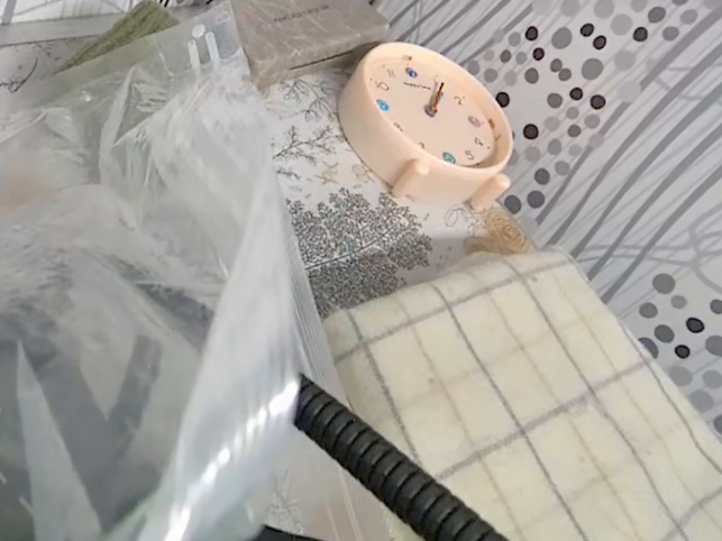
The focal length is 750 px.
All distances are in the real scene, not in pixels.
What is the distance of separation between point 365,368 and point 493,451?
2.78 inches

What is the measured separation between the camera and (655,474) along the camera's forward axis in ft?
1.633

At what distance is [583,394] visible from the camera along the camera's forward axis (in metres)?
0.499

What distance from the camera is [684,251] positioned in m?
0.655

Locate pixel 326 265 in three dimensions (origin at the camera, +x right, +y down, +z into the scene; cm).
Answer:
(-2.5, -0.4, 51.6)

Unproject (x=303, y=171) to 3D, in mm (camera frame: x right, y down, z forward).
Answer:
(-41, -65, 550)

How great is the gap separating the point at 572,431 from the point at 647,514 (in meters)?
0.048

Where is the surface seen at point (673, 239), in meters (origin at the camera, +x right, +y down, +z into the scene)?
(0.205, -0.028, 0.656)

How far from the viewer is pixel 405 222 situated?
577mm

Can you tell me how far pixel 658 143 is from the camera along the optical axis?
643 mm

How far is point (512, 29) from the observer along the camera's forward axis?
26.90 inches

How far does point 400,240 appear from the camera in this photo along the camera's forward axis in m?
0.564

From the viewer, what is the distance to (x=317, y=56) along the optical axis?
58.8cm

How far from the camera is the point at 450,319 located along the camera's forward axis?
1.536 ft
